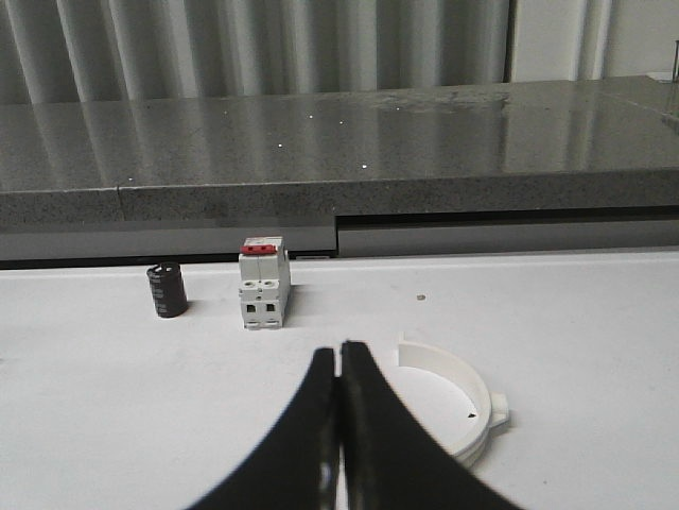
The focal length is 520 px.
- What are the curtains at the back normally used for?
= Blocking light and giving privacy.
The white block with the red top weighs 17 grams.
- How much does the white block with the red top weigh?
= 17 grams.
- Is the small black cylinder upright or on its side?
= The small black cylinder is standing upright.
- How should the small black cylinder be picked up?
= Grip it gently around its sides and lift it straight up.
- Is the cylinder near column 168, row 289 less than 80 centimetres away from the gripper tips or not? (Y/N)
= Y
